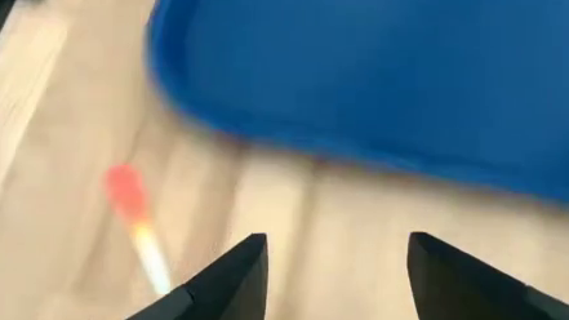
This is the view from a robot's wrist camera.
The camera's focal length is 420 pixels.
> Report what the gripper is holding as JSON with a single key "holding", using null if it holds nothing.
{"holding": null}
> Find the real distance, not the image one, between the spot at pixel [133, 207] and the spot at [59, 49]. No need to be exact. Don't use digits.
thirteen centimetres
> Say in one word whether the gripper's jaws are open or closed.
Open
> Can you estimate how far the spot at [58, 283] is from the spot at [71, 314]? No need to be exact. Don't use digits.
two centimetres
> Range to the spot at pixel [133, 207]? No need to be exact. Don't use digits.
twenty-five centimetres
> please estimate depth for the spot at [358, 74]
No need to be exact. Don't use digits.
twenty-eight centimetres
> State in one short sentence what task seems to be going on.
The gripper seems to be moving over a table, perhaps to pick something up, but the exact task isn't clear.
